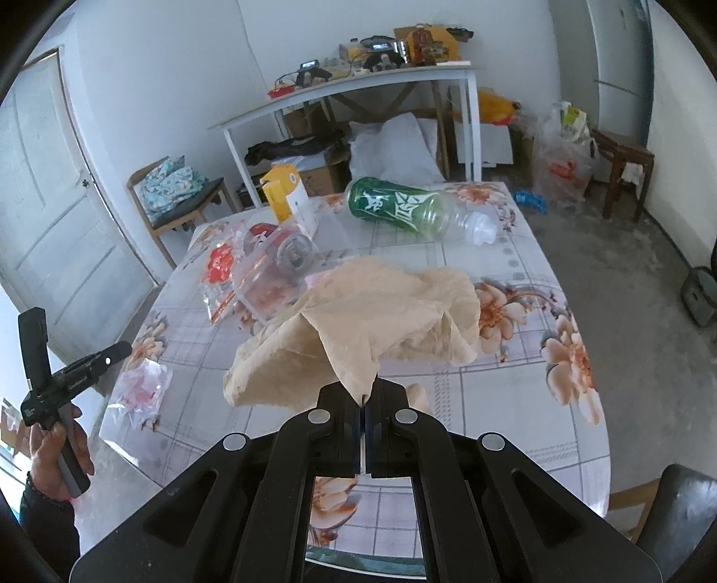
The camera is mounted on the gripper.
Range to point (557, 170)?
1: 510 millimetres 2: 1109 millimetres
2
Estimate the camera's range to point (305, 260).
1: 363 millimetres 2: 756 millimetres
1
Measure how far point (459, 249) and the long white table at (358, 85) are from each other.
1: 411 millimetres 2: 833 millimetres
2
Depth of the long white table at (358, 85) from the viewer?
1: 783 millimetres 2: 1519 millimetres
1
